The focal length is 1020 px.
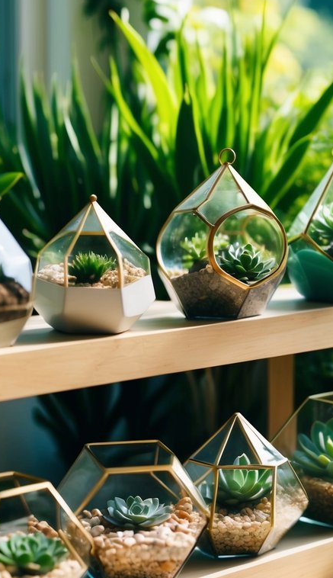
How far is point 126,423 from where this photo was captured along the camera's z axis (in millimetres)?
2256

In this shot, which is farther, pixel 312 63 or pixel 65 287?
pixel 312 63

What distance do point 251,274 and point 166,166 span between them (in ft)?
1.62

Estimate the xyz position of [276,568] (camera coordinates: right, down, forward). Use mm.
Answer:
(175, 442, 1653)

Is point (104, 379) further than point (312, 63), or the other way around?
point (312, 63)

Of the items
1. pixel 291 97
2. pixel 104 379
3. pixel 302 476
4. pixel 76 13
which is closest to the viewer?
pixel 104 379

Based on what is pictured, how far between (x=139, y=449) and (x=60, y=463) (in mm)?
716

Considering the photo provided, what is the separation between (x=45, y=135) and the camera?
6.85ft

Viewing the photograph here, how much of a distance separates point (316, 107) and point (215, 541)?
846 millimetres

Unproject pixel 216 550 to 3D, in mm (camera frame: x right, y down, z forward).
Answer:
(78, 404, 1617)

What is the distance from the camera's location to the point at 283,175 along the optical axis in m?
1.97

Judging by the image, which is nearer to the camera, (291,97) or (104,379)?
(104,379)

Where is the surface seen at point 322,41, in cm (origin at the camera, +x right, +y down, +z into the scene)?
(40, -62, 256)

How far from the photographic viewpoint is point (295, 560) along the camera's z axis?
168 centimetres

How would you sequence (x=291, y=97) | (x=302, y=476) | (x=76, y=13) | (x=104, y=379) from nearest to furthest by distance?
(x=104, y=379)
(x=302, y=476)
(x=291, y=97)
(x=76, y=13)

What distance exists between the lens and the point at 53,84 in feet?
6.85

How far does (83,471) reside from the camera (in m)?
1.53

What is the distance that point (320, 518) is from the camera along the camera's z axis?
179cm

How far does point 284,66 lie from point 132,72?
1.77 ft

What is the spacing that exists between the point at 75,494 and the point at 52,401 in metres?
0.63

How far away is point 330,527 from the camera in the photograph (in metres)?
1.80

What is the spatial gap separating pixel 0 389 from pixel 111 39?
4.83ft

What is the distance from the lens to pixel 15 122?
253cm
